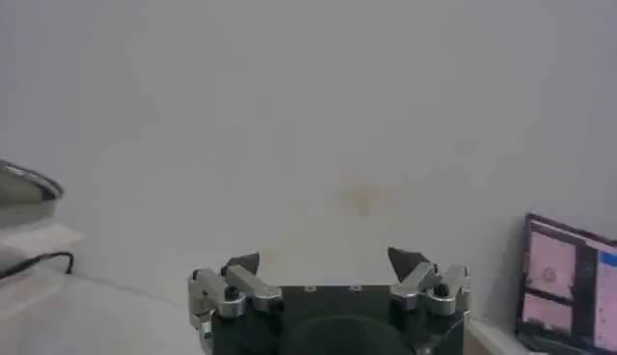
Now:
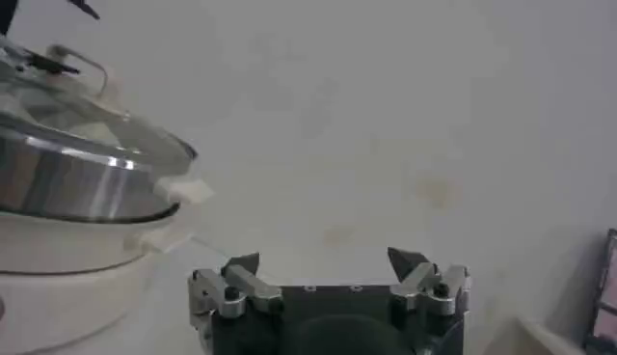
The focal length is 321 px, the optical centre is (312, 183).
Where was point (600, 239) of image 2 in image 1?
[520, 222]
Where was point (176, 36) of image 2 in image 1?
[61, 66]
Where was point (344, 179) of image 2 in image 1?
[262, 198]
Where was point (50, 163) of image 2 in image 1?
out of view
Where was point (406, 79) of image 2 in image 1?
[311, 88]
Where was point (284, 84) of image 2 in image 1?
[186, 106]
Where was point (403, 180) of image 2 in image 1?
[323, 191]
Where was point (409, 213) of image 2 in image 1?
[334, 224]
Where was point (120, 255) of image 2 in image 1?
out of view
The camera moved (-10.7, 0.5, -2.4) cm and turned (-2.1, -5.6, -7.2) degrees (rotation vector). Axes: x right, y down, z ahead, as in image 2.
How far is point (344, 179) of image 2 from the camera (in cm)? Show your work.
In image 1: (262, 198)
Lens distortion: small
With the camera's turn undone = (262, 198) rotated by (2.1, 5.6, 7.2) degrees = (293, 182)
Shift in x = 293 - 344 = -51 px
Pixels from centre = 293 - 312 = -19 px
Depth = (focal length × move right - pixels from centre × move ahead) / shift = (321 × (-10.7) - (-19) × (-2.4)) / (-51) = (-3434.7 - 45.6) / (-51) = -3480.3 / (-51) = 68.2 cm
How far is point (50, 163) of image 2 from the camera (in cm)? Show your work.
In image 1: out of view, so can't triangulate
Depth ≈ 25.3 cm
